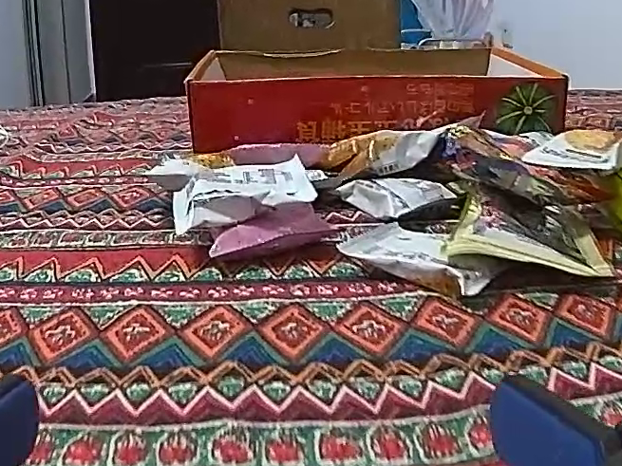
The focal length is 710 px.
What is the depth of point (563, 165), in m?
0.396
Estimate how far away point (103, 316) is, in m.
0.331
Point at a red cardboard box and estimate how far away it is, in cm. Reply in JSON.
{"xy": [242, 99], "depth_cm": 57.4}
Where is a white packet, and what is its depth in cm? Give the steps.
Position in the image: (232, 194)
Edge pixels: (172, 208), (309, 177)
Span in pixels = sqrt((309 - 172)^2 + (208 - 177)^2) = 140 px
Real span: about 8.1 cm
Depth = focal length * real span / span in pixels = 710 * 8.1 / 140 = 41.1 cm
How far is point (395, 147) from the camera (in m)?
0.482
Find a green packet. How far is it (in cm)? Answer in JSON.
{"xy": [490, 228], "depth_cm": 35.8}
